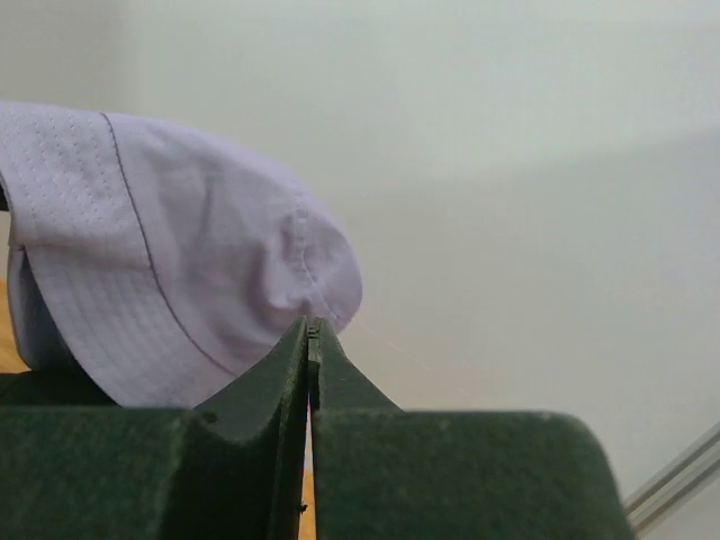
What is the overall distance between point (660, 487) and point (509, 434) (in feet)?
2.524

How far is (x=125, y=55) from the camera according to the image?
1.731 ft

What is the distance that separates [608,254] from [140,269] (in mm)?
522

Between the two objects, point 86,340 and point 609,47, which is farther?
point 609,47

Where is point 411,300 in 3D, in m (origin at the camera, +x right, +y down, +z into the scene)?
(0.062, 0.038, 0.600)

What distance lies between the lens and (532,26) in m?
0.500

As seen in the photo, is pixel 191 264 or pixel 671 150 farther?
pixel 671 150

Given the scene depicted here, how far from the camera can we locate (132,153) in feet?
0.654

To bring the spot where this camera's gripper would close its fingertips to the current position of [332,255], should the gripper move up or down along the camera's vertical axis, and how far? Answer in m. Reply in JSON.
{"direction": "up", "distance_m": 0.026}

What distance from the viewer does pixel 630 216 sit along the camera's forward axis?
0.554 meters

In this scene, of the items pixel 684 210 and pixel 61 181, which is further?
pixel 684 210

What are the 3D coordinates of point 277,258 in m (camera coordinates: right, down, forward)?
(-0.039, -0.006, 0.227)

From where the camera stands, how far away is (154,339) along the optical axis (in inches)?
8.87

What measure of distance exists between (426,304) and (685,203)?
0.993 ft

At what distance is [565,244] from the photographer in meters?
0.568

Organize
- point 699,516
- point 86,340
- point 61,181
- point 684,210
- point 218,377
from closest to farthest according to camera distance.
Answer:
point 61,181
point 86,340
point 218,377
point 684,210
point 699,516

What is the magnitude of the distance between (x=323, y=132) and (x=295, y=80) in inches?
2.49

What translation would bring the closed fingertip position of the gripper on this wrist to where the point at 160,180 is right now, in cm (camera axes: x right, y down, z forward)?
(-7.3, -5.8, 5.8)

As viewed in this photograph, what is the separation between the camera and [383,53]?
20.27 inches

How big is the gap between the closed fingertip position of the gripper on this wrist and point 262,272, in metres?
0.085

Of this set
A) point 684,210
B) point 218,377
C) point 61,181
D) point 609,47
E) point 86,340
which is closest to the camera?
point 61,181

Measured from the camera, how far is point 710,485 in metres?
0.618

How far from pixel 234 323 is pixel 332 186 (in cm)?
35.1

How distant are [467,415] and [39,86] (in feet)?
2.219

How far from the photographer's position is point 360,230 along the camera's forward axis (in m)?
0.576

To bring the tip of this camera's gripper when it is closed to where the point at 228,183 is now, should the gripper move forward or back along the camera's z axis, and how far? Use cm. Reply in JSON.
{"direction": "forward", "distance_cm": 6.7}

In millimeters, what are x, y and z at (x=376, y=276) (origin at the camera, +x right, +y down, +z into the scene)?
(19, 7, 593)
